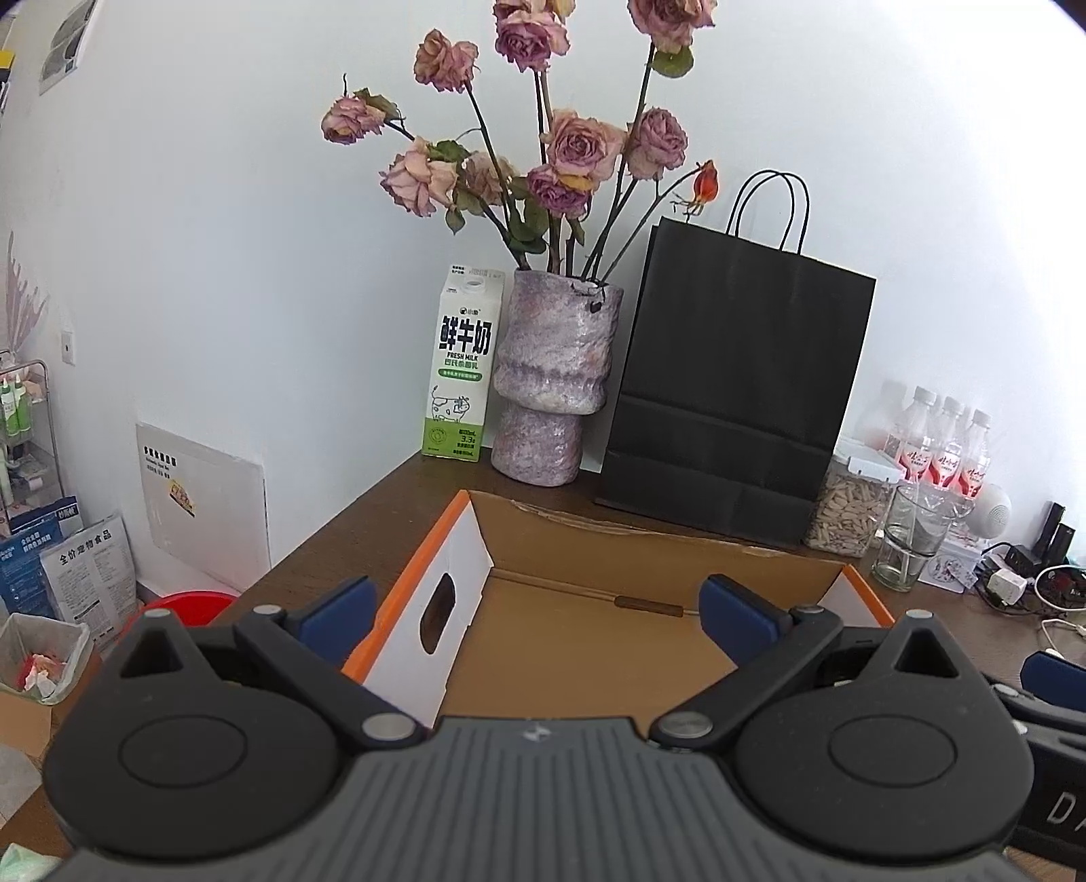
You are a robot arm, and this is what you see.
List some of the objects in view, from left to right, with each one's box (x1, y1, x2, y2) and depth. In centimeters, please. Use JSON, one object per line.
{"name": "white board", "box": [136, 423, 270, 590], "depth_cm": 89.5}
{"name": "dried pink rose", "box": [321, 96, 386, 145], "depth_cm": 41.7}
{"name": "open cardboard box", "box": [343, 491, 893, 733], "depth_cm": 37.1}
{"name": "dried pink rose", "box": [380, 138, 456, 217], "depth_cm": 40.7}
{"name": "dried pink rose", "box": [414, 29, 479, 92], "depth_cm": 38.3}
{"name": "milk carton", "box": [422, 265, 505, 461], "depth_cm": 58.2}
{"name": "dried pink rose", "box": [464, 151, 519, 206], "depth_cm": 51.1}
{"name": "stone flower vase", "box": [491, 271, 622, 486], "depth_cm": 53.6}
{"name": "dried pink rose", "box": [495, 10, 569, 72], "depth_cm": 31.7}
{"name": "dried pink rose", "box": [527, 164, 591, 218], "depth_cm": 40.8}
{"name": "dried pink rose", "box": [541, 109, 626, 190], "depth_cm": 38.5}
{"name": "black paper bag", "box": [598, 170, 875, 545], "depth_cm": 51.2}
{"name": "dried pink rose", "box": [627, 108, 688, 180], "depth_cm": 39.0}
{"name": "plastic jar", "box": [804, 438, 905, 558], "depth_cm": 52.2}
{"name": "clear plastic bottle", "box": [884, 386, 937, 482], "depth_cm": 54.2}
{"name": "clear plastic bottle", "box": [924, 396, 965, 488], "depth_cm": 53.6}

